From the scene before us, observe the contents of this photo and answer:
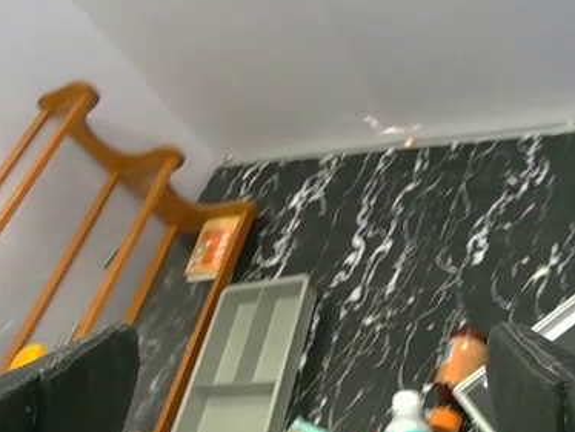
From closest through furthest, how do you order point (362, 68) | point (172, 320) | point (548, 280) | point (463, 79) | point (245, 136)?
point (548, 280) → point (463, 79) → point (362, 68) → point (172, 320) → point (245, 136)

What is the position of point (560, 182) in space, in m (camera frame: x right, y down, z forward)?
(0.316, -0.040, 0.679)

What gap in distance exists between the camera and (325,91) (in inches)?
36.19

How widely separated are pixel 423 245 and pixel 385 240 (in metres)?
0.059

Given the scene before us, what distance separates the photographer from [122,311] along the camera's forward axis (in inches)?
38.43

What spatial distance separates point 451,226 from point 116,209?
19.86 inches

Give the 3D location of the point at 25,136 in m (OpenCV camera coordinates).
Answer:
(-0.350, -0.106, 0.856)

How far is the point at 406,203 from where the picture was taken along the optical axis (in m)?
0.797

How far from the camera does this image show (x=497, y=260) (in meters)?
0.655

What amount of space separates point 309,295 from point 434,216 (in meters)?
0.187

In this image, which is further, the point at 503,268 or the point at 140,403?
the point at 140,403

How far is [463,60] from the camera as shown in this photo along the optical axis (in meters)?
0.764

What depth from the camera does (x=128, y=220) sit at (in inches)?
37.74

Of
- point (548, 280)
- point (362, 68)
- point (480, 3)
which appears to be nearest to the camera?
point (548, 280)

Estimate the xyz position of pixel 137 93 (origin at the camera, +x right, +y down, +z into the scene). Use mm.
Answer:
(-250, -206, 1066)

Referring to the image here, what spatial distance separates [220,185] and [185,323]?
0.296m

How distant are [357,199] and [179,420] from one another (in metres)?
0.380

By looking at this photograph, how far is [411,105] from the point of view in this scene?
860mm

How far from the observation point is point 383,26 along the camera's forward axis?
0.782 meters

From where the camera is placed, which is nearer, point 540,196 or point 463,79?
point 540,196

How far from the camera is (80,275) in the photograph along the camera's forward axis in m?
0.893

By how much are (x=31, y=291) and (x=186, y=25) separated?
0.454 m

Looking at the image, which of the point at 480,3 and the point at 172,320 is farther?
the point at 172,320
